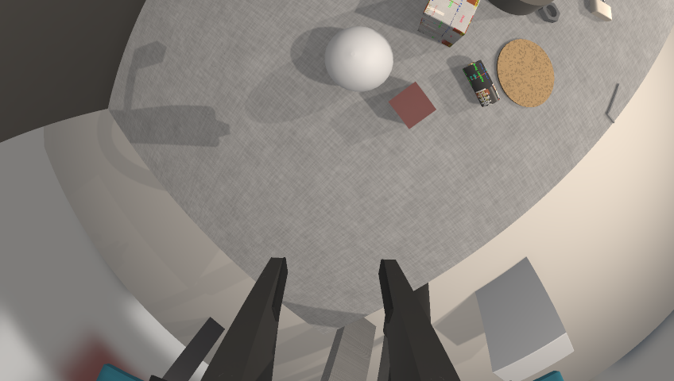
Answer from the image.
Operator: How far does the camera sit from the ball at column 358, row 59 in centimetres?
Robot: 21
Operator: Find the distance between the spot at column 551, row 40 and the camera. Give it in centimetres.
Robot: 19
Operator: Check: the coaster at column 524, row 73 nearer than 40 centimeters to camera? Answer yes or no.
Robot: yes
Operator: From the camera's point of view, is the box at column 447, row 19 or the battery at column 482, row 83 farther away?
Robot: battery
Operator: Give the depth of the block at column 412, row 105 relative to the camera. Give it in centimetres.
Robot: 25
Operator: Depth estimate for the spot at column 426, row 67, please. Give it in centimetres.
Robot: 26
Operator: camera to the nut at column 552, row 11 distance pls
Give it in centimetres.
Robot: 17
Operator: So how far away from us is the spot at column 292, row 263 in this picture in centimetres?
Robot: 42
